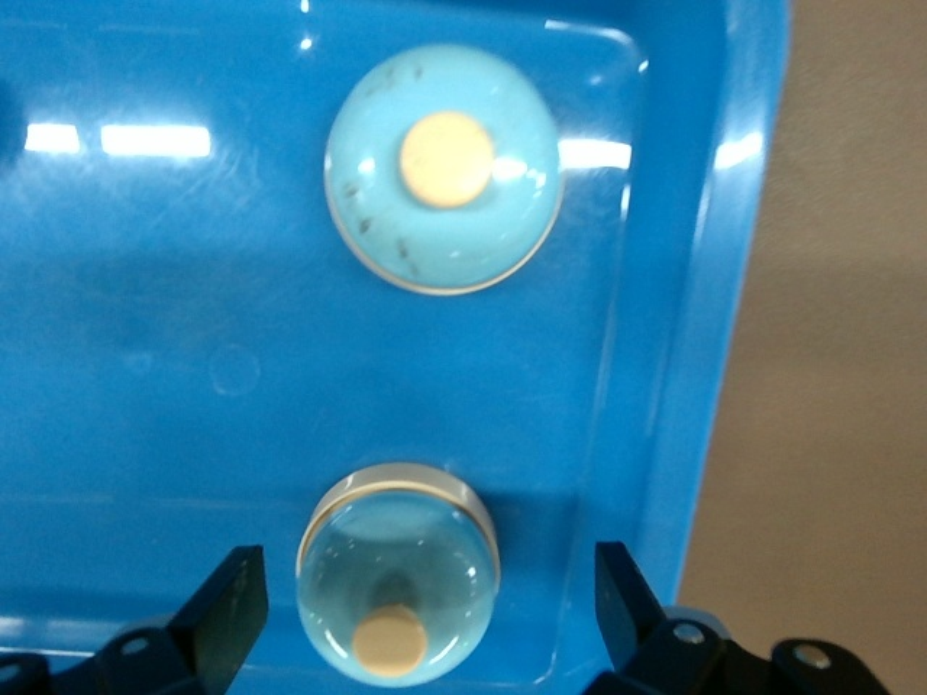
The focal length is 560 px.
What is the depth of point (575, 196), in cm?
16.2
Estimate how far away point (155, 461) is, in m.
0.18
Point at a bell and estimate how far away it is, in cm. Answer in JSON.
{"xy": [441, 168], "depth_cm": 11.9}
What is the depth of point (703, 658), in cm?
9.7
